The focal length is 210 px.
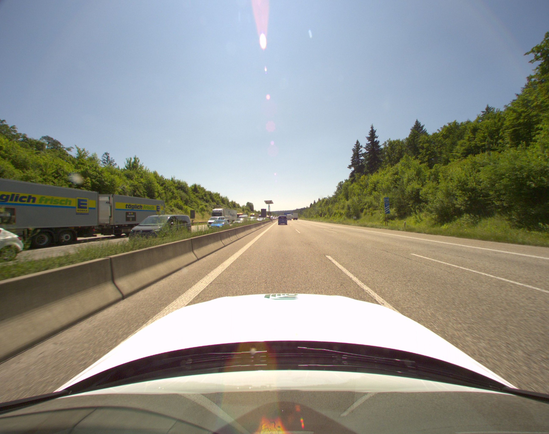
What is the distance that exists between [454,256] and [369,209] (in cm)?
4148

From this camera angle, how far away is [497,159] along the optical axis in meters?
16.8

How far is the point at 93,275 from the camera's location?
3.53 meters

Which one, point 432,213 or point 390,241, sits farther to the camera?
point 432,213

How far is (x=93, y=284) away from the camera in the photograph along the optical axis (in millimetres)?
3528

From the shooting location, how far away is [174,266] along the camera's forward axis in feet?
19.1

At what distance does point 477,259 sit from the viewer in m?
6.88

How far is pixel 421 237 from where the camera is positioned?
14159mm

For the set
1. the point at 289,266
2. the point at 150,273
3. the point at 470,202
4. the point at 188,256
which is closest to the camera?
the point at 150,273

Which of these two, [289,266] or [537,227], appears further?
[537,227]

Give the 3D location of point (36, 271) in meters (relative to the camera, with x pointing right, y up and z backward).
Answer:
(-3.46, -0.79, -2.94)

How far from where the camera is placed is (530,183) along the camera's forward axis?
1344 cm

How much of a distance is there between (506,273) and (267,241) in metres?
10.0

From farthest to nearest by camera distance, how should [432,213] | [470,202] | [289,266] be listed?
[432,213], [470,202], [289,266]

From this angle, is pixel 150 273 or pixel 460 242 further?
pixel 460 242

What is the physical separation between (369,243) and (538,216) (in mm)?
13099

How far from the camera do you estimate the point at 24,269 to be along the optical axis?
10.0ft

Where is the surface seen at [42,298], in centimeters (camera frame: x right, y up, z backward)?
(-321, -111, -279)

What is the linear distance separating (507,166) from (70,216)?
30.2m

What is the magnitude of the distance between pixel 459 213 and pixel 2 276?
94.8 feet

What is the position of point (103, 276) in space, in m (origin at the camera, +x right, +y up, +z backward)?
(-3.17, -1.09, -3.73)

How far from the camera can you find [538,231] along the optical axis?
42.8 ft

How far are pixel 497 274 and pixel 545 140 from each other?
676 inches
